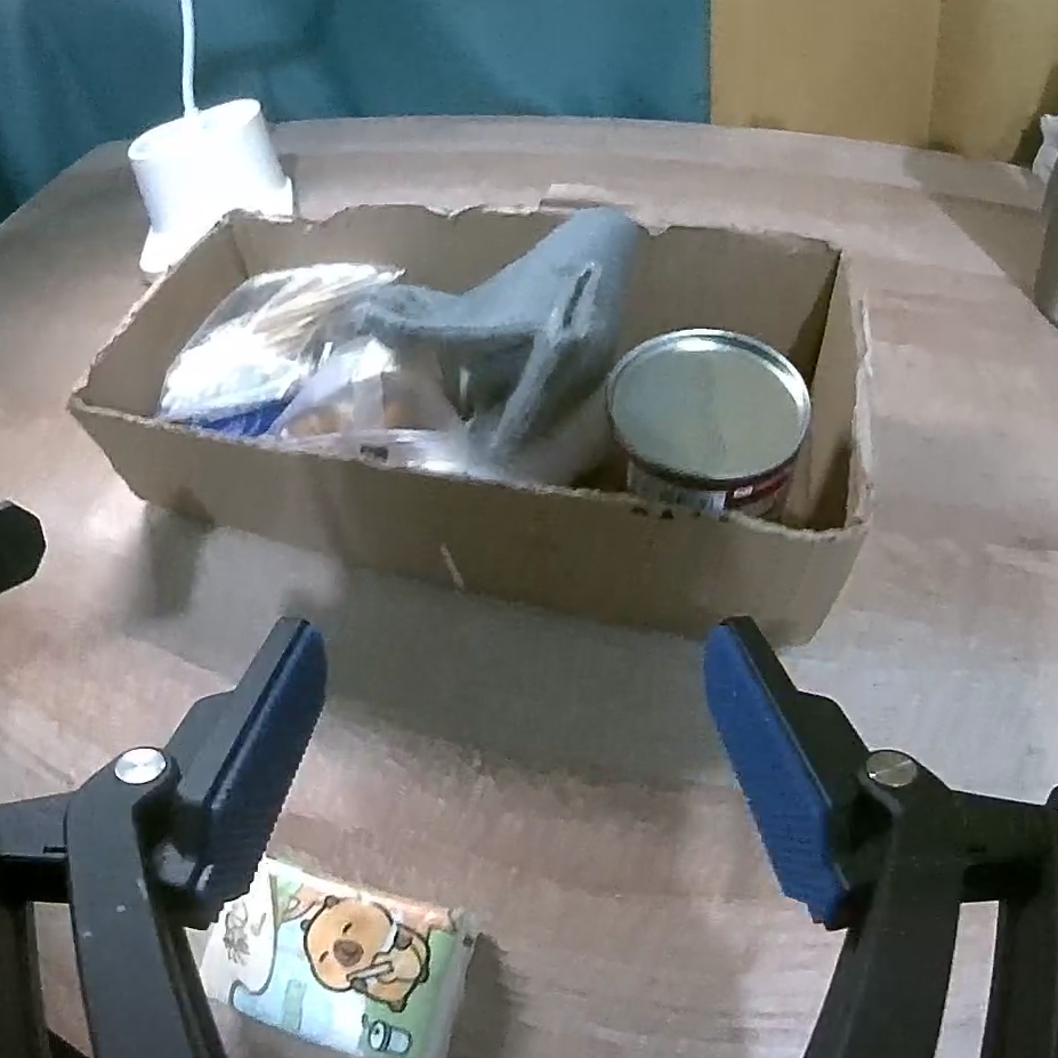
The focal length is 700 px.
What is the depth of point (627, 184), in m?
0.405
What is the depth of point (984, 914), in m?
0.128
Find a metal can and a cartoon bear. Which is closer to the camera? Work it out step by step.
Metal can: at (713, 420), depth ≈ 17.6 cm
Cartoon bear: at (354, 979), depth ≈ 12.5 cm
Depths: 12.5 < 17.6
Closer to the camera: cartoon bear
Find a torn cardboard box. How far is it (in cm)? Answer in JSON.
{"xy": [525, 540], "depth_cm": 18.3}
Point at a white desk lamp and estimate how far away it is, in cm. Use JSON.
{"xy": [211, 180], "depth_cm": 38.5}
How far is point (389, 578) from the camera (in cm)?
23.1
